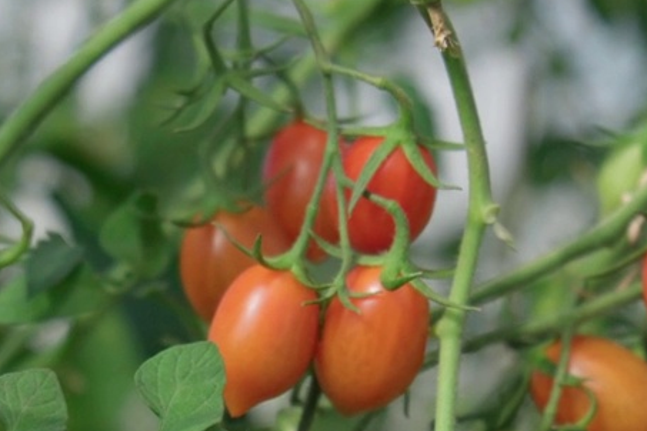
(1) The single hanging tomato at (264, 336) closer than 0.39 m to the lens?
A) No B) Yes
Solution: A)
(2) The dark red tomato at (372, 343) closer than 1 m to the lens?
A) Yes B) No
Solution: A)
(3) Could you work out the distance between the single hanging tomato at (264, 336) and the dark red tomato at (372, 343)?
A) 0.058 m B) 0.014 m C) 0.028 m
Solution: C)
